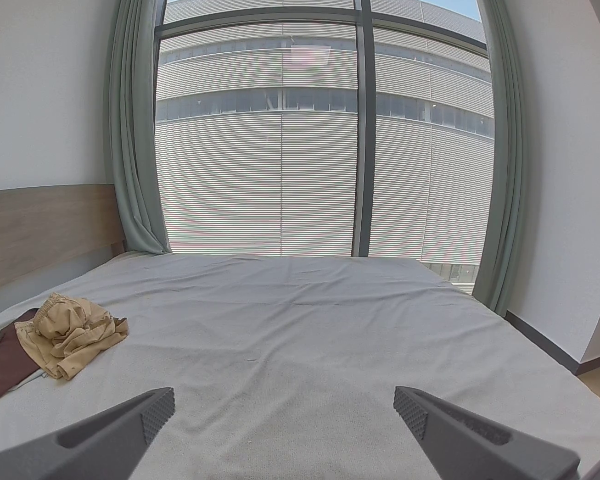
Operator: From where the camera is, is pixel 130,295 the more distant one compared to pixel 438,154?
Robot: no
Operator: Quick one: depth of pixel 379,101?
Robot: 53.5 in
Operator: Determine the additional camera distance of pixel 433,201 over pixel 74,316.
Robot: 40.6 in
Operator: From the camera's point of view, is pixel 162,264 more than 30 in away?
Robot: yes
